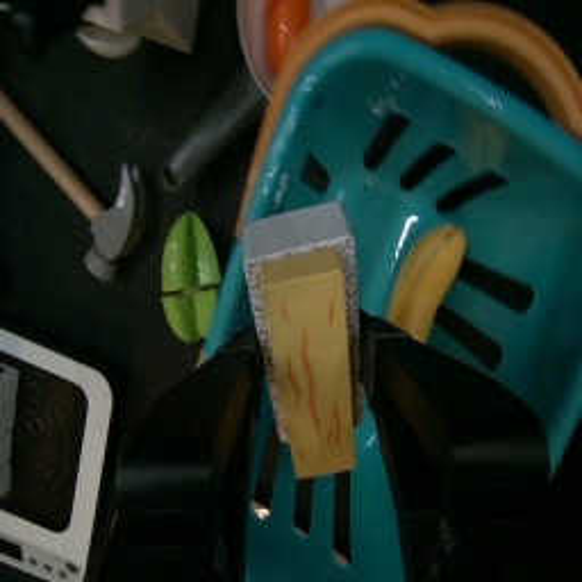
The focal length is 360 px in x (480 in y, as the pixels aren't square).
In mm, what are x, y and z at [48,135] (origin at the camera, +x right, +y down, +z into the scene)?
(-203, -96, 294)

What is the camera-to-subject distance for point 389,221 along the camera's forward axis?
0.28 meters

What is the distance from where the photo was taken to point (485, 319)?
249 mm

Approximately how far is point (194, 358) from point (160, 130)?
0.14 meters

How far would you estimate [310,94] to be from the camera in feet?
0.54

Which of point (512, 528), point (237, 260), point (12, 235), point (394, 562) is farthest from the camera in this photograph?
point (12, 235)

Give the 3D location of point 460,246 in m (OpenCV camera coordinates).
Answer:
(0.120, -0.023, 0.255)

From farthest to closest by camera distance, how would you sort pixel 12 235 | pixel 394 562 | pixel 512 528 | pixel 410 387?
pixel 12 235, pixel 394 562, pixel 410 387, pixel 512 528

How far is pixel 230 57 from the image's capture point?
0.28 m

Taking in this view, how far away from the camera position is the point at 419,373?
0.305 ft

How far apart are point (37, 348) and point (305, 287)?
0.28 m

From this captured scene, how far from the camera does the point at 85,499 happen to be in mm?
307

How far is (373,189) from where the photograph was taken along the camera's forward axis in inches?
10.99

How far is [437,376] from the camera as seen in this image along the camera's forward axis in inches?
3.57

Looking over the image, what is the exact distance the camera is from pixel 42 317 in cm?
31.0

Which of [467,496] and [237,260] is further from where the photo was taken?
[237,260]

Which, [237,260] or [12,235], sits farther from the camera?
[12,235]

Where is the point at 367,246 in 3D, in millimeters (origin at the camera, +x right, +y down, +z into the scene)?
(59, -26, 286)

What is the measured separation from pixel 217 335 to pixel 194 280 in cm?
10.5

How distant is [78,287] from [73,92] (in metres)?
0.12

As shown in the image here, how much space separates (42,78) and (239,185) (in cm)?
17.7

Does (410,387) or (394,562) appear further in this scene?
(394,562)

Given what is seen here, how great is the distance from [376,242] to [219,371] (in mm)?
210
